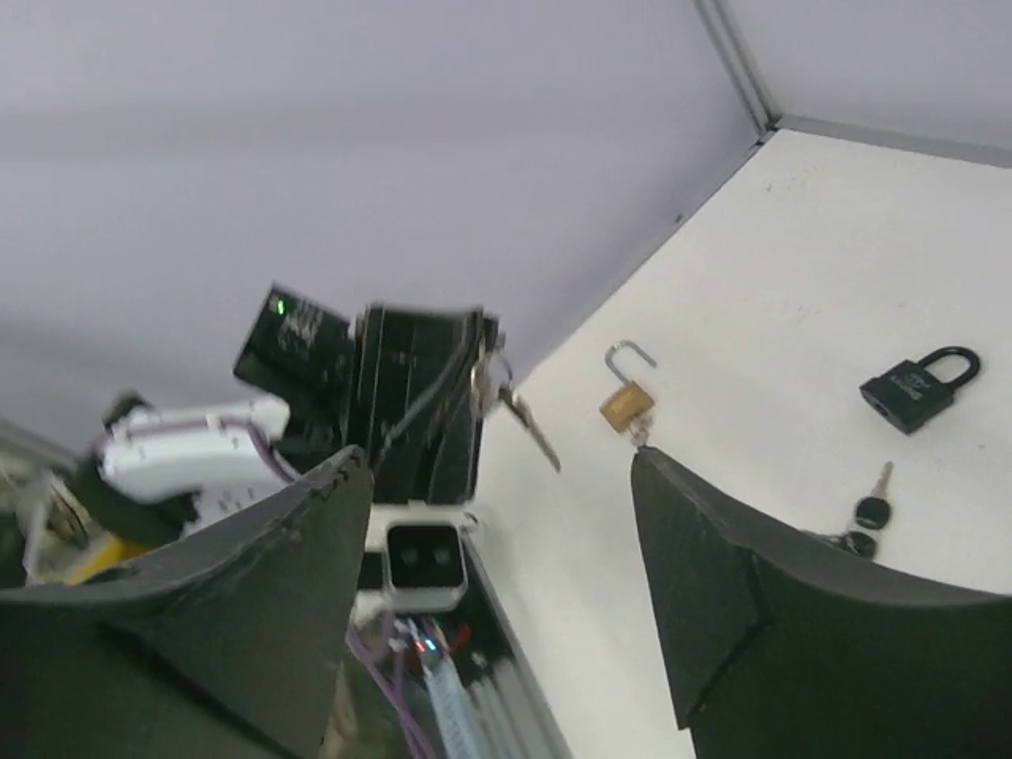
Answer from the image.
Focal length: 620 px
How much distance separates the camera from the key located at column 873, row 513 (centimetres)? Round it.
51 centimetres.

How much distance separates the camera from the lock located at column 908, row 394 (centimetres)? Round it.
52 centimetres.

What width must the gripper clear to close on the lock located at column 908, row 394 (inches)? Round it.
2 inches.

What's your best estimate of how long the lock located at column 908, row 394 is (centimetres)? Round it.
9 centimetres.

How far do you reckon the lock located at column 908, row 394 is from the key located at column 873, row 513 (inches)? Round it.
4 inches.

